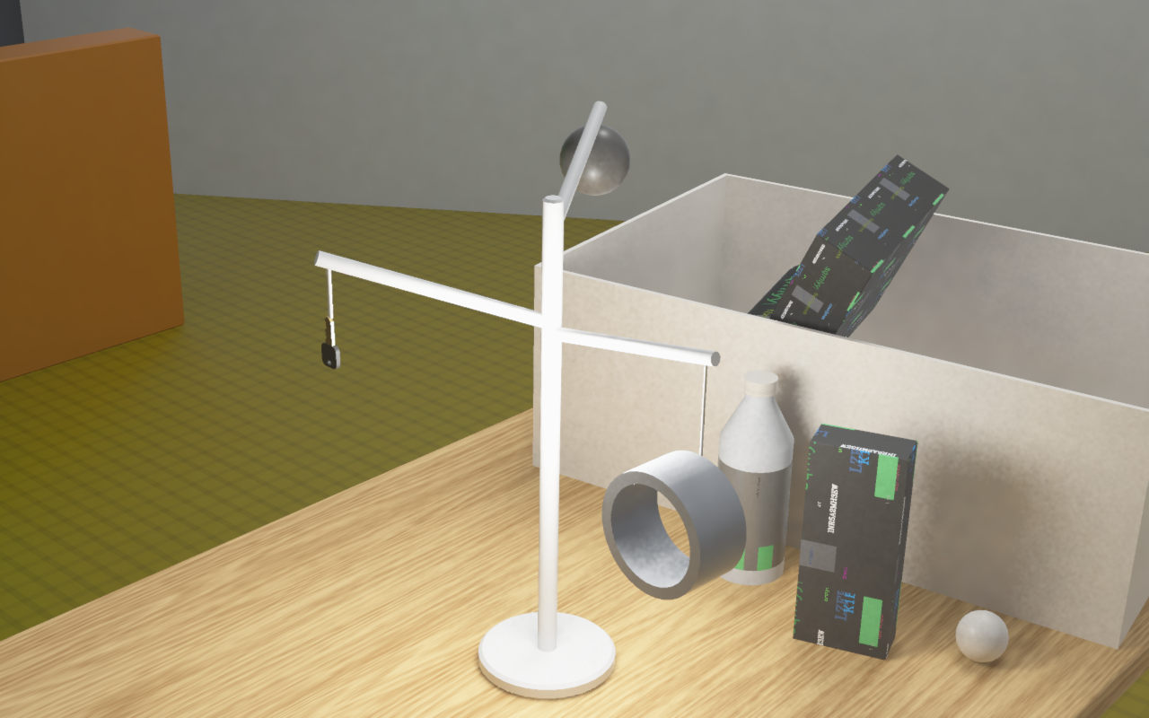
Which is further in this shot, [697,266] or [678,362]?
[697,266]

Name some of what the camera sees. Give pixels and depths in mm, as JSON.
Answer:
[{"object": "key", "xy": [329, 346], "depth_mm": 1136}, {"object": "box", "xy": [854, 539], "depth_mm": 1274}]

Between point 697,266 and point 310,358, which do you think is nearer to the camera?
point 697,266

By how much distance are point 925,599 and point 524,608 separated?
0.358m

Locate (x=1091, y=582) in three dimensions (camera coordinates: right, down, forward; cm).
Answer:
(43.6, 18.8, 131.9)

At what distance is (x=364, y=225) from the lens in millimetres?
4303

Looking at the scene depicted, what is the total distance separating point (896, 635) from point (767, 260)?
0.620m

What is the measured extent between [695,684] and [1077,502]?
354 mm

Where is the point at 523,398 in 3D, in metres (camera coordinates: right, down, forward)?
(-0.106, 0.082, 3.268)

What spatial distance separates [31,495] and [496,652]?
5.929ft

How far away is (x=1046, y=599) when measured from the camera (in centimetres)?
134.7

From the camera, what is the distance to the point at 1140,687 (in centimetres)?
234.4

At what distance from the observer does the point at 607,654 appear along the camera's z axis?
4.196ft

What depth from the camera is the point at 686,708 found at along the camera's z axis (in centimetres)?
123.6

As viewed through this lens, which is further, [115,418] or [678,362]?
[115,418]

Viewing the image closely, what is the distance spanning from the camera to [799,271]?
1390mm

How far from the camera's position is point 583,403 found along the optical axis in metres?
1.558

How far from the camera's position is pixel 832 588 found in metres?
1.298
